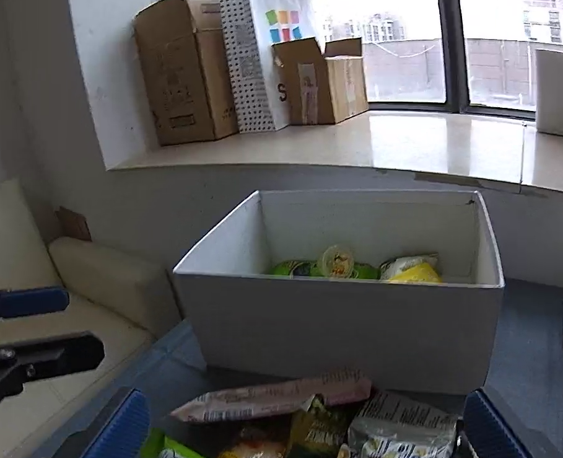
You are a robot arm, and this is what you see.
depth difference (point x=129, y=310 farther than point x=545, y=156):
17.6 inches
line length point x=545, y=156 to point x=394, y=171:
10.6 inches
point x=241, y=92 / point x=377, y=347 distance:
29.9 inches
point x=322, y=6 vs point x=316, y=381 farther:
Point x=322, y=6
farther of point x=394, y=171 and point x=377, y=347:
Point x=394, y=171
